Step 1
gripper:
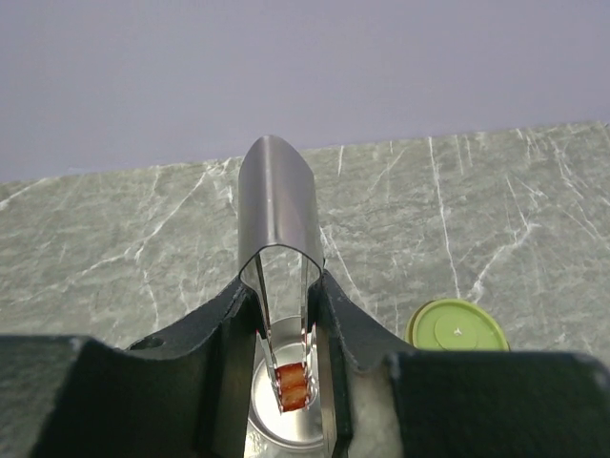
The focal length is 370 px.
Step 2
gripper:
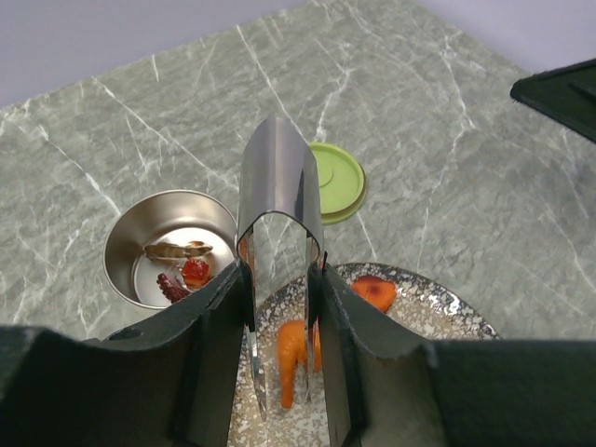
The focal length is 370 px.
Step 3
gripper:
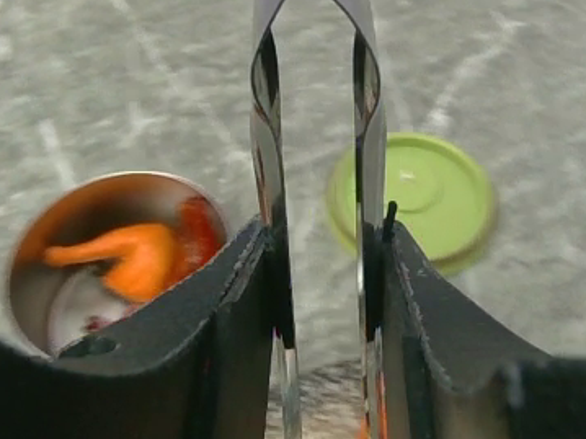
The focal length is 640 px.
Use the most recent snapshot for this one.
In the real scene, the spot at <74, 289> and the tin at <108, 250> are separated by 4 cm, point to point.
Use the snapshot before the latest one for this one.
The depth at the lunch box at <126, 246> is 33 cm.
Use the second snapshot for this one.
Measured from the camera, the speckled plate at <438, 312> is 35 cm away.
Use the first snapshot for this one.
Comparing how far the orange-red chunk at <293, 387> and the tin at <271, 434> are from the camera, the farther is the tin.
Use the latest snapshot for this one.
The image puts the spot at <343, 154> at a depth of 45 cm.
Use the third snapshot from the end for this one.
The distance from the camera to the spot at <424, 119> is 59 cm.
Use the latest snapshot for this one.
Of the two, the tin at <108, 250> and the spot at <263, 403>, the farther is the tin at <108, 250>.
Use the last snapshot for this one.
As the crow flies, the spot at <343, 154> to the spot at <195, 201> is 13 cm.
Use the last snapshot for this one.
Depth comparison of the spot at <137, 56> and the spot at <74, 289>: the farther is the spot at <137, 56>.
